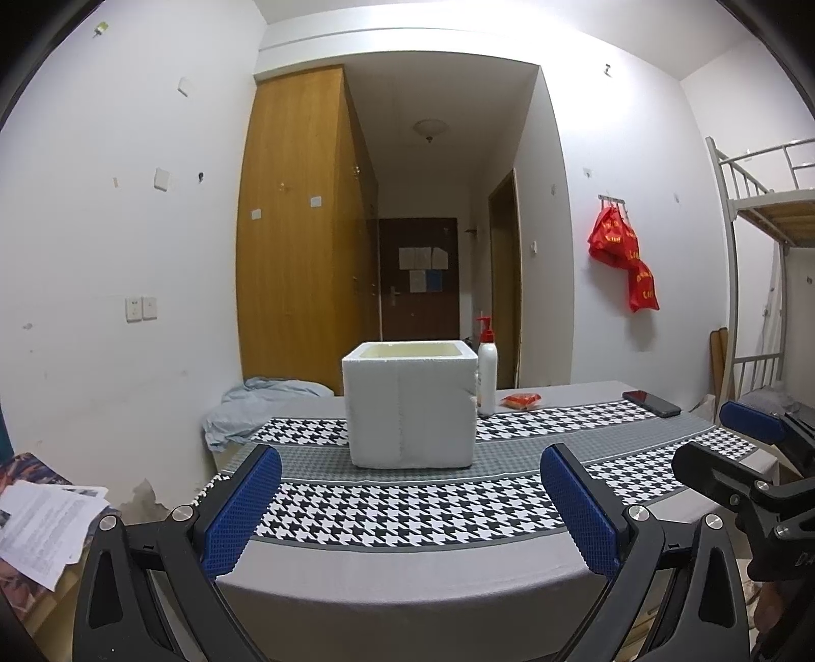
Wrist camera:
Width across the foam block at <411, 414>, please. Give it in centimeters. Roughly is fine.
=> 18
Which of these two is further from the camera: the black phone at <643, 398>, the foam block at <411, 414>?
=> black phone
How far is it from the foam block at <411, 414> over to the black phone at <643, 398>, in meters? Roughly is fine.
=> 0.59
